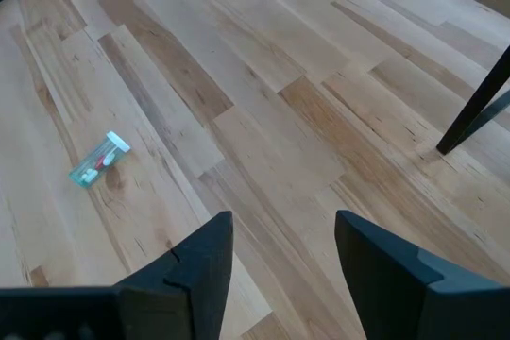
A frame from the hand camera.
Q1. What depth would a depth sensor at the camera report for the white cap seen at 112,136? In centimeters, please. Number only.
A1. 32.1

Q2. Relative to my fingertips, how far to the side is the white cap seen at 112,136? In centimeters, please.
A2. left by 16.7

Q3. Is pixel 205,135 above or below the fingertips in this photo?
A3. above

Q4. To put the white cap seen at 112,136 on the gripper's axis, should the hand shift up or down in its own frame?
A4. down

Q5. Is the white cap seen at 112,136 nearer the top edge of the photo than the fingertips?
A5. yes

